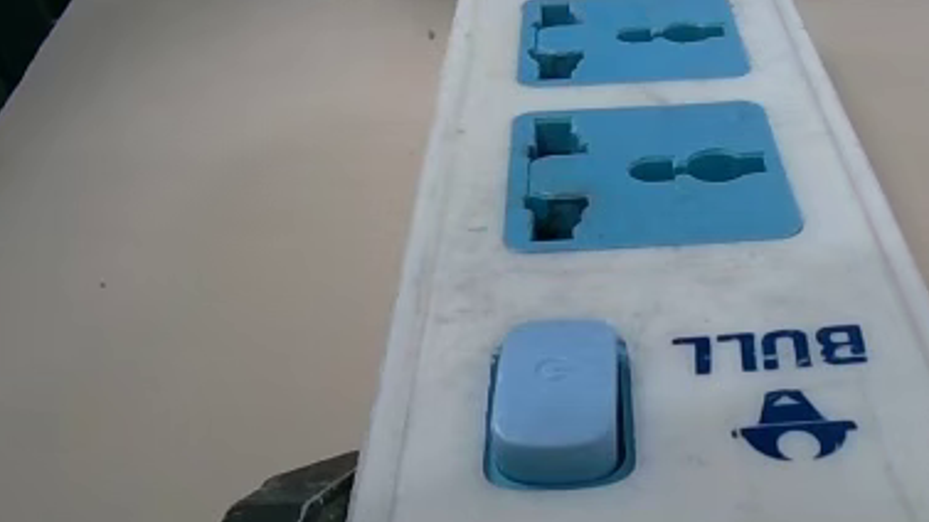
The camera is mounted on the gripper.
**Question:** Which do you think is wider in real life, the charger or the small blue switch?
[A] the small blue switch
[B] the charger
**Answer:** B

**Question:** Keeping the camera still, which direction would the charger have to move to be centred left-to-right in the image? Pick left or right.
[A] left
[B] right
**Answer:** A

